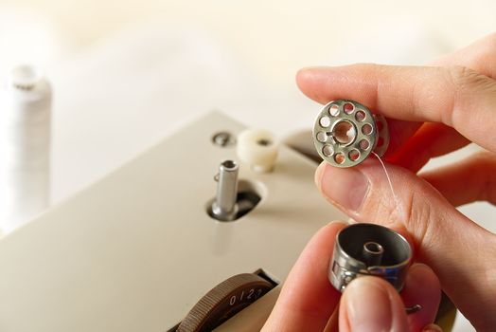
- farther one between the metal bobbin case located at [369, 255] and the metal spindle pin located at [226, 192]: The metal spindle pin.
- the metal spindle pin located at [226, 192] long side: 2cm.
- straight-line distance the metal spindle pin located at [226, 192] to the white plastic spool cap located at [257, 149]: 3cm.
